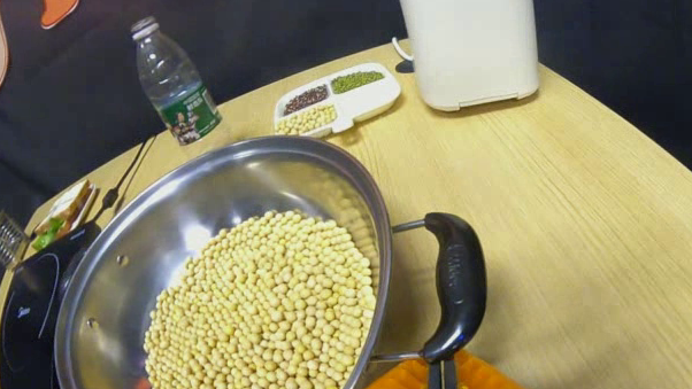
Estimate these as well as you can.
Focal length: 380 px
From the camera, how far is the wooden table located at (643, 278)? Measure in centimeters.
15.3 cm
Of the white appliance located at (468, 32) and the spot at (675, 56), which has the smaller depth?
the white appliance located at (468, 32)
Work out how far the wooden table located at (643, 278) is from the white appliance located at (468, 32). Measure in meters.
0.255 m
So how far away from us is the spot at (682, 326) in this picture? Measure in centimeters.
12.0 cm
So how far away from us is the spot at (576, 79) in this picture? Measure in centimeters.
67.8 cm
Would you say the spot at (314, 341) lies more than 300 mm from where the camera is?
no
